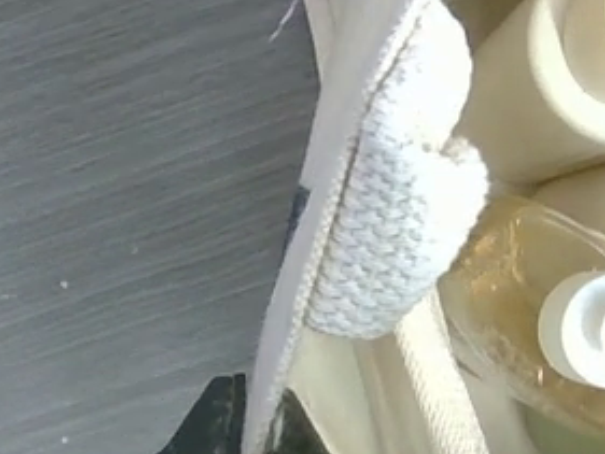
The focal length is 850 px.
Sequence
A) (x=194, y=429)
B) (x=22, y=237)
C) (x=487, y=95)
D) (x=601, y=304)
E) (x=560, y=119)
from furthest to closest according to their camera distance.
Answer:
(x=22, y=237), (x=487, y=95), (x=560, y=119), (x=601, y=304), (x=194, y=429)

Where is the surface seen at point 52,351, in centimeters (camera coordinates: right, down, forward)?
(-11.7, 5.8, 38.5)

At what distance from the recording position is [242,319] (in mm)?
389

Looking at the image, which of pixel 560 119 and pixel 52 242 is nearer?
pixel 560 119

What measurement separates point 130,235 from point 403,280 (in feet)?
0.979

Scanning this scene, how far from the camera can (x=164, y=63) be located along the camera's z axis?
393 mm

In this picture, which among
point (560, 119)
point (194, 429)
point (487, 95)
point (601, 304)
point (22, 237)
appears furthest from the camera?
point (22, 237)

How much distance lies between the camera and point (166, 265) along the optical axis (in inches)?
15.33

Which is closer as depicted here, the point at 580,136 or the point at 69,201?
the point at 580,136

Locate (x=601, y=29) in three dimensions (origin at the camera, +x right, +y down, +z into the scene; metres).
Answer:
(0.088, -0.058, 0.257)

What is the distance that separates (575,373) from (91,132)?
0.256 meters

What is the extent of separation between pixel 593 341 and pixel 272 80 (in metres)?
0.224

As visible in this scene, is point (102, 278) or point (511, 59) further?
point (102, 278)

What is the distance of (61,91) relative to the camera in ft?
1.282

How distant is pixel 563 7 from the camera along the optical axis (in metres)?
0.281

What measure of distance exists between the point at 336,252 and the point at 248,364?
29.3 centimetres

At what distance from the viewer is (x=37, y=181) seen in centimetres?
38.8

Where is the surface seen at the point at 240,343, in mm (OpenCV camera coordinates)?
(-29, 54, 389)

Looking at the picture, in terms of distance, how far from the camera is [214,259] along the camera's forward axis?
0.390 metres

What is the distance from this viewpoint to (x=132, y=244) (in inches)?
15.32

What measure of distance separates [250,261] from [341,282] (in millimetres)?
287

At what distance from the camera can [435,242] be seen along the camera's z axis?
0.102 metres

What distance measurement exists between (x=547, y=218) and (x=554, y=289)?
1.11 inches
